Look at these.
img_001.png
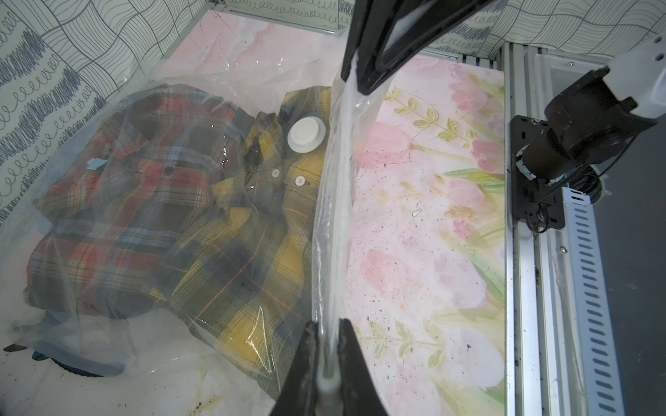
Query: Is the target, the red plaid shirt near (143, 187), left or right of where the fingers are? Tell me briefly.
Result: left
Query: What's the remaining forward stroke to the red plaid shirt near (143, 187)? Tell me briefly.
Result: 23.3 cm.
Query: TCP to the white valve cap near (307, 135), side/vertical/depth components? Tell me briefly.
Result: 2.8 cm to the left, 2.4 cm up and 24.3 cm forward to get there.
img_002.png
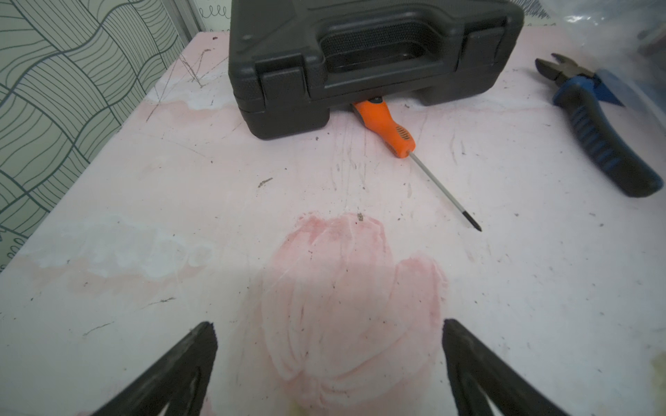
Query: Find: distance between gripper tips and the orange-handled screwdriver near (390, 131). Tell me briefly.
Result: Around 15.0 cm to the orange-handled screwdriver near (390, 131).
